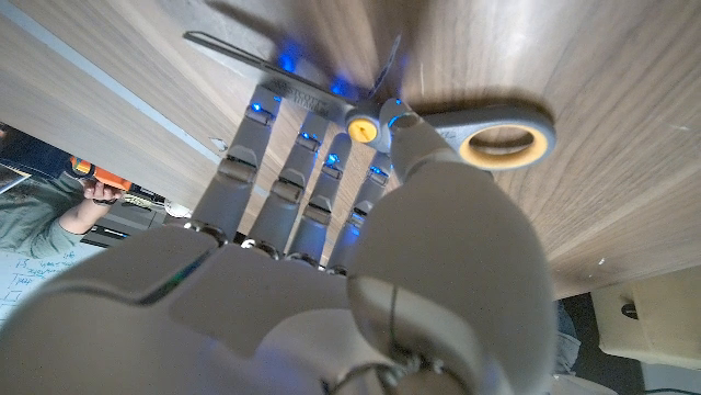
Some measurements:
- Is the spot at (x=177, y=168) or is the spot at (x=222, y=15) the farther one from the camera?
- the spot at (x=177, y=168)
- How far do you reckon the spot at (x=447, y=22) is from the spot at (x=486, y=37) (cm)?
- 1.8 centimetres
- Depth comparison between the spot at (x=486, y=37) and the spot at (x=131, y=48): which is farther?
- the spot at (x=131, y=48)
